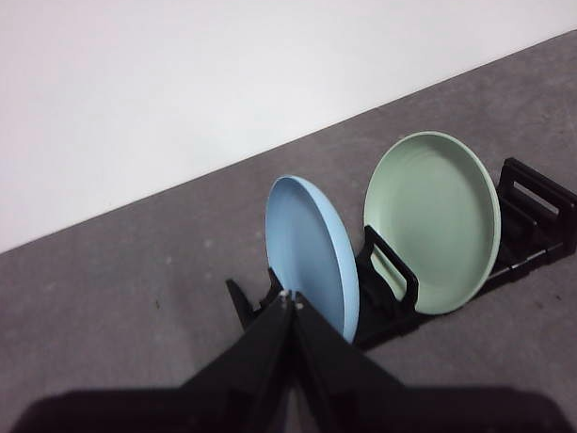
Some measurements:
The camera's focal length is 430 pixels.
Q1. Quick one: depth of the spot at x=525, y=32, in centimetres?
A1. about 89.8 cm

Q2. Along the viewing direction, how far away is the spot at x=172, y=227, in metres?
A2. about 0.711 m

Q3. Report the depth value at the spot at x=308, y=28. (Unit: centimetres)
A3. about 73.9 cm

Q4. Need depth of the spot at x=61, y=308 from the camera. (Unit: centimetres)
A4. about 62.0 cm

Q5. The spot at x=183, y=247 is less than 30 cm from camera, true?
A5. no

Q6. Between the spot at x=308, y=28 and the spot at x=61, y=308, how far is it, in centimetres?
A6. about 59.3 cm

